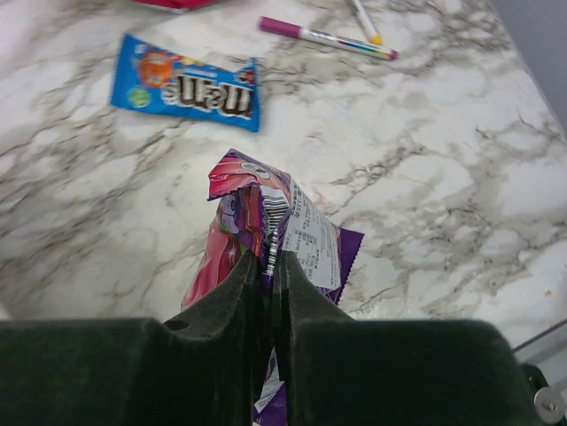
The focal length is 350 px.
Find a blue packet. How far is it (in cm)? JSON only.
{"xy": [158, 80], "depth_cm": 29.8}
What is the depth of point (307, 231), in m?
0.161
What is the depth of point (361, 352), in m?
0.032
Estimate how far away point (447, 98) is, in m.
0.355
